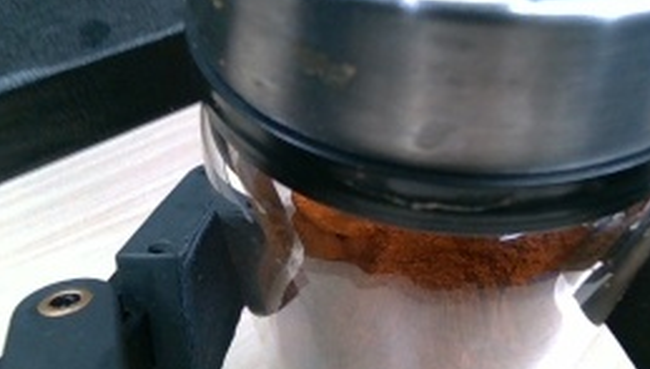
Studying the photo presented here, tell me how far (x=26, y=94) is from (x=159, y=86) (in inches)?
0.79

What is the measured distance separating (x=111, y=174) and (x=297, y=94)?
0.378 metres

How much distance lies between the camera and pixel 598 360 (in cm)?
29.0

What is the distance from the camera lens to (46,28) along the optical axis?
93mm

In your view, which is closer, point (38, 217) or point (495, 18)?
point (495, 18)

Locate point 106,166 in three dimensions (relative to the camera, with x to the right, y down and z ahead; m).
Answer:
(-0.156, -0.013, 0.402)

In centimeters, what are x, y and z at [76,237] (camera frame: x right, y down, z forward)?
(-15.7, 3.3, 35.8)

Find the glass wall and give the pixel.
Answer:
(412, 367)

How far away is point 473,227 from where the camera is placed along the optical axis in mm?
52

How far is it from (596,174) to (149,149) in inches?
15.64

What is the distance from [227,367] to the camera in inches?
11.62

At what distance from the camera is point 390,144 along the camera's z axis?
0.159 ft

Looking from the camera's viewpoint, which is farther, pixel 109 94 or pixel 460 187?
pixel 109 94

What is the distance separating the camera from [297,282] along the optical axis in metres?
0.068

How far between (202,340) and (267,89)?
4.4cm

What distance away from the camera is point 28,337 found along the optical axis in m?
0.064

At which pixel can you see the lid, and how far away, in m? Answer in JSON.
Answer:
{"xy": [488, 28], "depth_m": 0.039}

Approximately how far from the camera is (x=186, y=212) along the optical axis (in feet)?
0.276

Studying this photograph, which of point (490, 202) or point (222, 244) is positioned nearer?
point (490, 202)
